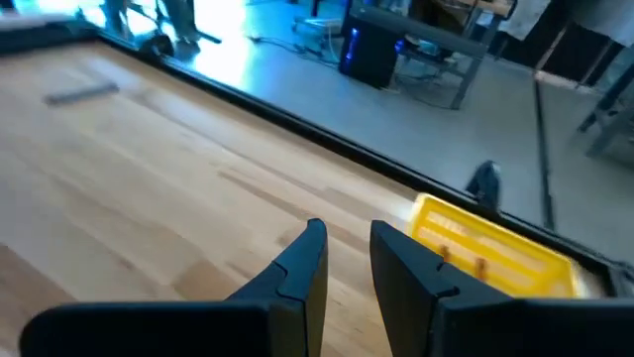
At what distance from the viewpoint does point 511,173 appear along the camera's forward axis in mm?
2221

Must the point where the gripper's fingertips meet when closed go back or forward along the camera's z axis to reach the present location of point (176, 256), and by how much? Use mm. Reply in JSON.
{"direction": "forward", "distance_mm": 179}

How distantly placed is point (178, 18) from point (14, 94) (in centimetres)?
279.9

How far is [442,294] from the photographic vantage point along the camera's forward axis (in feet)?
0.198

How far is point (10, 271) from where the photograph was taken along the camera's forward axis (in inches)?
9.82

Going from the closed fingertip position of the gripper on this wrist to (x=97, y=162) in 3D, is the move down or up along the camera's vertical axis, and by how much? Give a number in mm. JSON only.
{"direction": "up", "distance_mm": 37}

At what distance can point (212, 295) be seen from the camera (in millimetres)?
267

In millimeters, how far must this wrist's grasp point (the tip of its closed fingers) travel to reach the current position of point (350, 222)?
258

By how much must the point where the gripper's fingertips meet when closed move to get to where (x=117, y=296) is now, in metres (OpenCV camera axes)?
(-0.173, 0.074, 0.142)

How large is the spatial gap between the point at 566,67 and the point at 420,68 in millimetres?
2275

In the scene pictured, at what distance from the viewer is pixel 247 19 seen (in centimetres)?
355.0

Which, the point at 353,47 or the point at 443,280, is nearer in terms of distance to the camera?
the point at 443,280

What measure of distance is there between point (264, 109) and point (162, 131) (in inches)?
5.75

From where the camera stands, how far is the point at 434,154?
7.278 feet

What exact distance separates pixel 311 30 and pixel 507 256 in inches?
144.13

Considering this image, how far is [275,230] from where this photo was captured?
0.334 meters

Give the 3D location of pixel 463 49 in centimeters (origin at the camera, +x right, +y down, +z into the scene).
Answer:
(116.5, -107.8, 266.9)

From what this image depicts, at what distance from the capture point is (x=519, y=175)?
2218 millimetres

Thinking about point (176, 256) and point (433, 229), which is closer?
point (176, 256)

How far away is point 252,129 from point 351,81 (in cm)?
258.5

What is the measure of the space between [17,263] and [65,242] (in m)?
0.033

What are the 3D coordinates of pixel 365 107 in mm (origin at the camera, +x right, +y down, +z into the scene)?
(329, -561, 2555)

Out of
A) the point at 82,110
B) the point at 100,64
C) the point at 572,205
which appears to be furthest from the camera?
the point at 572,205

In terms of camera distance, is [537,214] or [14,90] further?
[537,214]

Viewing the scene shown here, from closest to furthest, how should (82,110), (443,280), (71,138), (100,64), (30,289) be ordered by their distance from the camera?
(443,280) → (30,289) → (71,138) → (82,110) → (100,64)

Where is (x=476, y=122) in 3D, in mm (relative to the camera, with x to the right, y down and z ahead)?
(1326, -483, 2771)

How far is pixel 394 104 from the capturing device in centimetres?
271.1
